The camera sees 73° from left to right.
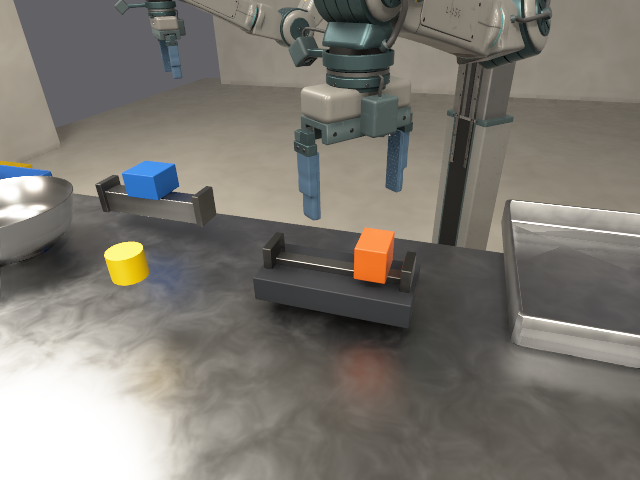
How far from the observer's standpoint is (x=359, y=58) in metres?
0.391

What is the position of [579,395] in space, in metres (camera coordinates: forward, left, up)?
(0.577, -0.346, -0.207)

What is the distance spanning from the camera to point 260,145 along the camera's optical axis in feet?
13.214

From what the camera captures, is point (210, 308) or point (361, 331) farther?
point (210, 308)

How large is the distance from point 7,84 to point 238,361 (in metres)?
4.054

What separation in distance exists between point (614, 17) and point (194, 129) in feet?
15.769

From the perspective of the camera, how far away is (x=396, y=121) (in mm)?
426

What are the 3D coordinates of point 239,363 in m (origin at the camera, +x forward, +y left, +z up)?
(0.637, 0.119, -0.182)

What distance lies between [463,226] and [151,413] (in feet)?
3.706

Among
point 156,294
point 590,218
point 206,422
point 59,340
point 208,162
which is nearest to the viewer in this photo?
point 206,422

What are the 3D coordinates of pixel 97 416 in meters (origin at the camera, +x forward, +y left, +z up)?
(0.562, 0.289, -0.229)

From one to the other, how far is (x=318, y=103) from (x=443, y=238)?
120.6cm

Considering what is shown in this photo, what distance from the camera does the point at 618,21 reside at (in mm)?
4842

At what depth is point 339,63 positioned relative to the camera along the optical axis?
39.9 centimetres

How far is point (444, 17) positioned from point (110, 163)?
3.769 meters

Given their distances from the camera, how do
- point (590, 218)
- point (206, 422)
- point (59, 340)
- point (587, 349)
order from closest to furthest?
point (206, 422) < point (587, 349) < point (59, 340) < point (590, 218)

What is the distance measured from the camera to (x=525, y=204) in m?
0.957

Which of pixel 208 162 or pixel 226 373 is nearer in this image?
pixel 226 373

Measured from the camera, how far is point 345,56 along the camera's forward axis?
0.393 m

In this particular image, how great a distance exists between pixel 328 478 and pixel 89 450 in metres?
0.290

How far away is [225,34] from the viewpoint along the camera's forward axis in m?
6.296

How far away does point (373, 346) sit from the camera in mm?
662

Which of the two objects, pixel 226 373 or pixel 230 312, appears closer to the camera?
pixel 226 373
